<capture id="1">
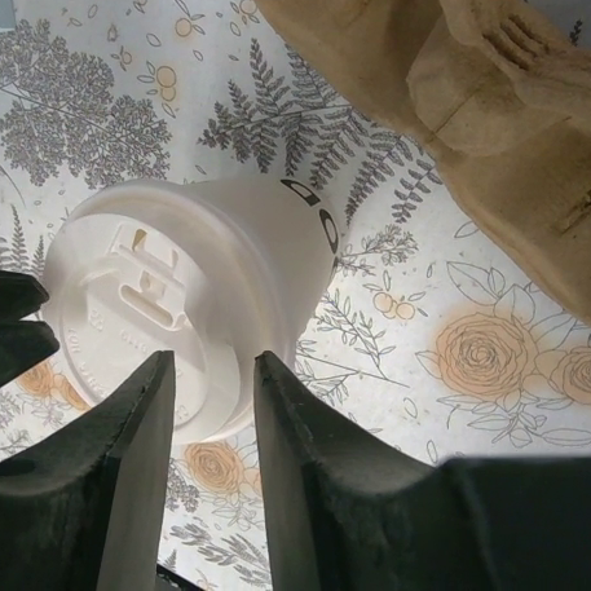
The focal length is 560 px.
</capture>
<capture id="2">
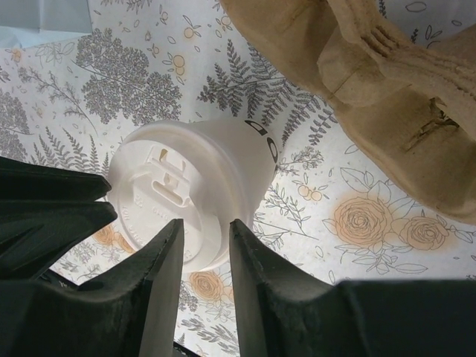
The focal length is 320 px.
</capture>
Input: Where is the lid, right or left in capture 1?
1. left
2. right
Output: 1
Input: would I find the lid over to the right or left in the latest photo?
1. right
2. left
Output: 2
